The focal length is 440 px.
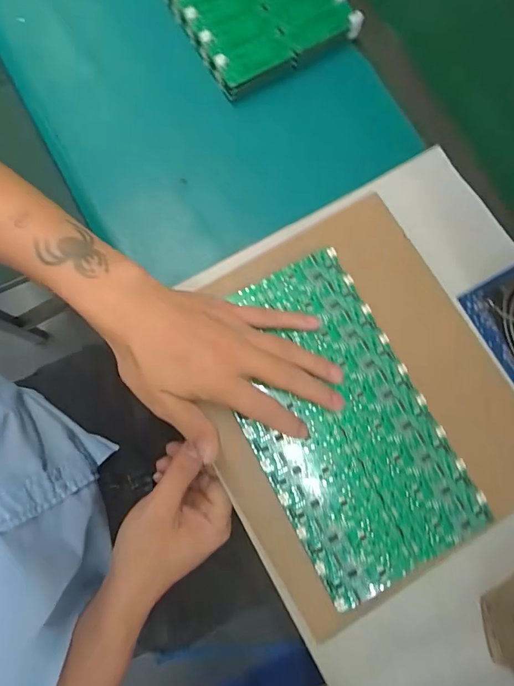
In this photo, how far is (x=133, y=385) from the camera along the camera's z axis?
1.003 feet

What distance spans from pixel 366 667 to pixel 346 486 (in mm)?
128

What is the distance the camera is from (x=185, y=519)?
331mm

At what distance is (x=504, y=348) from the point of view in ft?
1.187

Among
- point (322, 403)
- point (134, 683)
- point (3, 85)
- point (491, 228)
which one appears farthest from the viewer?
point (134, 683)

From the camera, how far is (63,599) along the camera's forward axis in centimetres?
34.0

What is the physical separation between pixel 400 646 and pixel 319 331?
0.241 meters

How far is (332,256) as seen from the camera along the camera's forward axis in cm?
36.4

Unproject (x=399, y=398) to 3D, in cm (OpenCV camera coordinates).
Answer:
(11.3, 4.4, 34.6)

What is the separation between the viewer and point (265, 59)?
1.291 ft

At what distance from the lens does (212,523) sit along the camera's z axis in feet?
1.082

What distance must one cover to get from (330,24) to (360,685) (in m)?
0.542

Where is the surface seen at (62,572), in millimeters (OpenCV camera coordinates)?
(-155, 183, 347)

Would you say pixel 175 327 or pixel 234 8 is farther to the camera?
pixel 234 8

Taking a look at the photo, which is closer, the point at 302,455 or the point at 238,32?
the point at 302,455

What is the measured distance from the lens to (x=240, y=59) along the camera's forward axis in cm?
39.4

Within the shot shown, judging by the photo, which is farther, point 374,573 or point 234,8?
point 234,8

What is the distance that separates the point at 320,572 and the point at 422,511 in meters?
0.088

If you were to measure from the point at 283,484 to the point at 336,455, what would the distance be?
0.152 ft

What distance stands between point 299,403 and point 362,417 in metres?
0.051

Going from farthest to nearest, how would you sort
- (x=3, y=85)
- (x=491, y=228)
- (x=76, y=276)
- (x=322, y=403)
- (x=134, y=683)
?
(x=134, y=683) > (x=3, y=85) > (x=491, y=228) > (x=322, y=403) > (x=76, y=276)

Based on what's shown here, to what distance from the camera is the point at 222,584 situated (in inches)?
20.58

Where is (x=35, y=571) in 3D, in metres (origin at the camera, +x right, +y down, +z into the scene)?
(-0.161, 0.165, 0.316)
